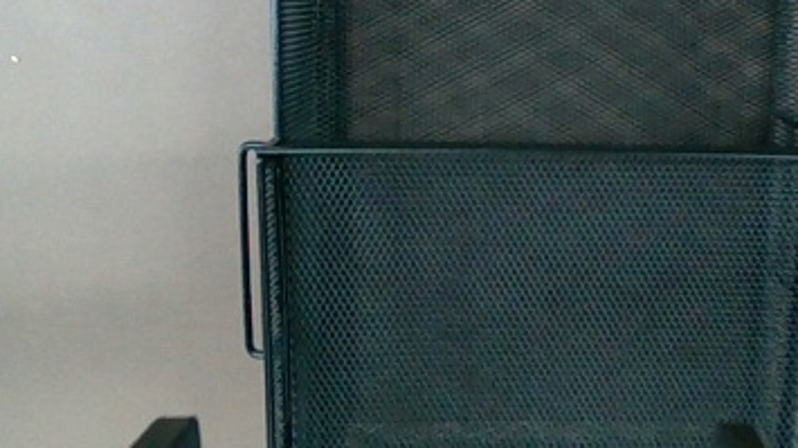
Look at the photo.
(1) Could you work out how far sideways the hand has to go to line up with the basket @ column 560, row 262?
A) 35 mm right
B) 35 mm left
Solution: A) 35 mm right
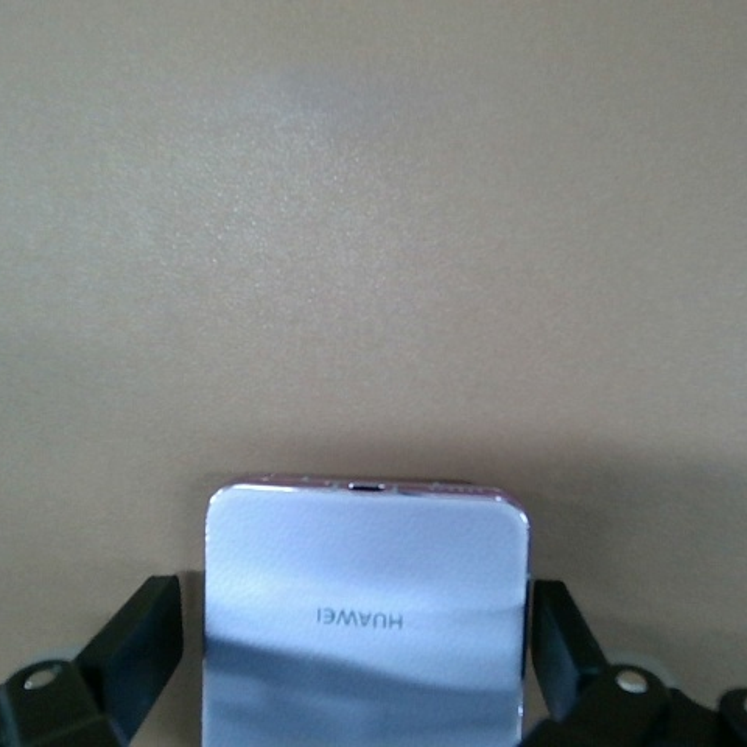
(2) Could you work out how far sideways the hand has to go to line up with the pale lavender-white phone @ column 369, row 609?
Solution: 3 mm right
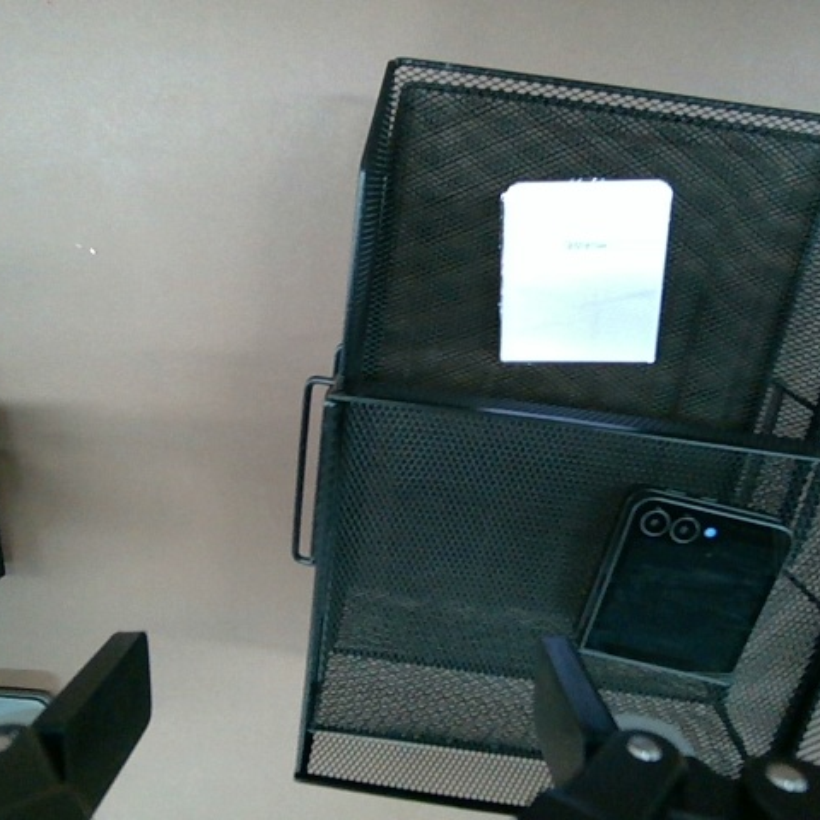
(3) Could you work out how far sideways the hand has to go to line up with the squarish black phone?
A) 141 mm right
B) 141 mm left
Solution: A) 141 mm right
